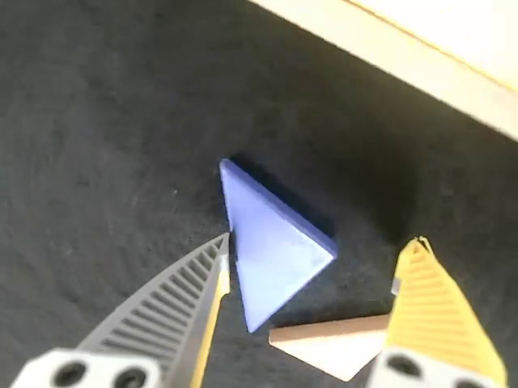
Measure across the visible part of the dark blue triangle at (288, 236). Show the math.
Actual size: about 2.8 cm
Endpoints: (236, 246), (319, 231)
Size in pixels = sqrt((319 - 236)^2 + (246 - 231)^2) = 84 px
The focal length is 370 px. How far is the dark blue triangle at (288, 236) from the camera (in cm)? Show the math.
Depth = focal length * actual size / size in pixels = 370 * 2.8 / 84 = 12.3 cm
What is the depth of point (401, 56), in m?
0.099
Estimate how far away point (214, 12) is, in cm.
10.2
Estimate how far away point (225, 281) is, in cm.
11.4
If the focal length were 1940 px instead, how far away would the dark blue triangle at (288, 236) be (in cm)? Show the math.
Depth = focal length * actual size / size in pixels = 1940 * 2.8 / 84 = 64.7 cm
